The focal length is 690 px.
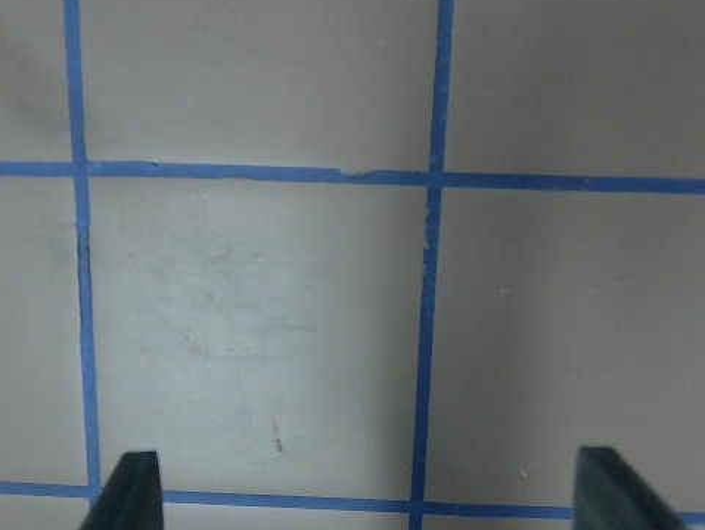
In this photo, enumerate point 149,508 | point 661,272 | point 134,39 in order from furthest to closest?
point 661,272, point 134,39, point 149,508

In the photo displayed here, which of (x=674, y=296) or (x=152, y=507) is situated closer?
(x=152, y=507)

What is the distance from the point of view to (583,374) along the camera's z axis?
0.485 metres

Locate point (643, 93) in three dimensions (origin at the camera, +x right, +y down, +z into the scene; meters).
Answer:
(0.185, -0.109, 0.455)

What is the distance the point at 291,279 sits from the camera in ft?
1.543

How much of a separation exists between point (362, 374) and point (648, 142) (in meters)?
0.242

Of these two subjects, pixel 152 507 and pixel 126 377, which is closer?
pixel 152 507

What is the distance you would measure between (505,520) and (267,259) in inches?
10.12

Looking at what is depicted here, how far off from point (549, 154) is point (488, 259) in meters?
0.078

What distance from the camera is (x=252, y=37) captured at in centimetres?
44.4

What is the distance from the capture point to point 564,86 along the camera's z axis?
1.486 feet

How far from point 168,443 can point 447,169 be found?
0.275m

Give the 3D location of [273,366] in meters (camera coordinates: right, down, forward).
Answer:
(-0.055, 0.072, 0.480)

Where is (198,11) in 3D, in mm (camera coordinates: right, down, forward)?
(-98, -161, 441)

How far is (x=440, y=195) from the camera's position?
463 millimetres

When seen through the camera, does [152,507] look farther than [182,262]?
No

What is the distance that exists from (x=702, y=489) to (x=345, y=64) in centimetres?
39.0

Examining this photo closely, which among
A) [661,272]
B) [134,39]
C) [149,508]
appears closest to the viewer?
[149,508]

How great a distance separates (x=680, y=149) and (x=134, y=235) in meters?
0.364

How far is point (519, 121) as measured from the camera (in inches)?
17.95

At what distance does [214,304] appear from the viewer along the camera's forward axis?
1.550ft

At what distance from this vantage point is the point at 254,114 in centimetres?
45.2

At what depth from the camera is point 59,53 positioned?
443 millimetres
